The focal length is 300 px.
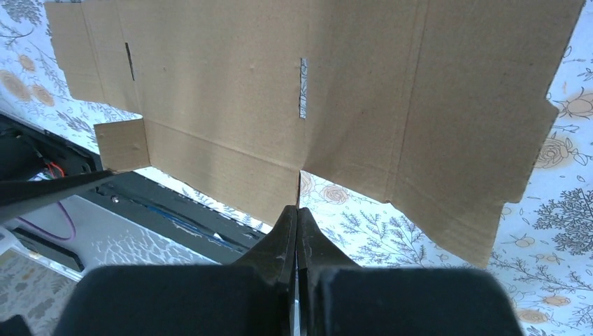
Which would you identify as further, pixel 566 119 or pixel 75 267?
pixel 75 267

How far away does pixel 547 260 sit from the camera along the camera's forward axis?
0.276m

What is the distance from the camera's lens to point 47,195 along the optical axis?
0.555 feet

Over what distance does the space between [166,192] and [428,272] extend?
41.1 cm

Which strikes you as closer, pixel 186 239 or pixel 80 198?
pixel 186 239

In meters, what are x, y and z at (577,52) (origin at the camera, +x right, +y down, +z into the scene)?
(0.163, -0.070, 0.176)

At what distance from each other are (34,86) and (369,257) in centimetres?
43.8

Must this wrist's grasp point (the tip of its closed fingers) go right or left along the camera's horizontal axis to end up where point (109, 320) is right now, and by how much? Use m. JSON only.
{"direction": "left", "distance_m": 0.018}

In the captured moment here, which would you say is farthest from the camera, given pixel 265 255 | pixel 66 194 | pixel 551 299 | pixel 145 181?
pixel 145 181

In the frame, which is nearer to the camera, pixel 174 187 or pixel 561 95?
pixel 561 95

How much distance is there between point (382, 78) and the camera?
0.512 feet

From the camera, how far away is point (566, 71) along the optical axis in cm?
18.3

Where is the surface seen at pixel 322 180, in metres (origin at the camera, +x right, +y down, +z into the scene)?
(0.023, 0.009, 0.302)

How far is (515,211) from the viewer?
254mm

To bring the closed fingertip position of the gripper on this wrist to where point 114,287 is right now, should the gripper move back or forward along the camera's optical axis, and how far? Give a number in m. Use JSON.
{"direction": "back", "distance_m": 0.118}

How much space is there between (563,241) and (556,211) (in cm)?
3.7

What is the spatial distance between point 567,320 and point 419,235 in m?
0.188

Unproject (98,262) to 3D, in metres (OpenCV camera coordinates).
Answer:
(-0.431, 0.194, 0.642)

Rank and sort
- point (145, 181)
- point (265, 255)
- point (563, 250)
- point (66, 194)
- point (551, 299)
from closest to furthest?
1. point (265, 255)
2. point (66, 194)
3. point (563, 250)
4. point (551, 299)
5. point (145, 181)

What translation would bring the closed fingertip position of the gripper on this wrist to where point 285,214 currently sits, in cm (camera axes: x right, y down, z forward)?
(-0.5, -0.1, -2.6)

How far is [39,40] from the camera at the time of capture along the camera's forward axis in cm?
30.0

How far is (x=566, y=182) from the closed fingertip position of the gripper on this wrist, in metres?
0.216

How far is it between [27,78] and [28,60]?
0.030 m

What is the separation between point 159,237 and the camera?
47.9cm

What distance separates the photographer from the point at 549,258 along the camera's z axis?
10.81 inches

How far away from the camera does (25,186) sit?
16.2 cm

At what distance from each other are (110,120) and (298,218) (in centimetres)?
31.9
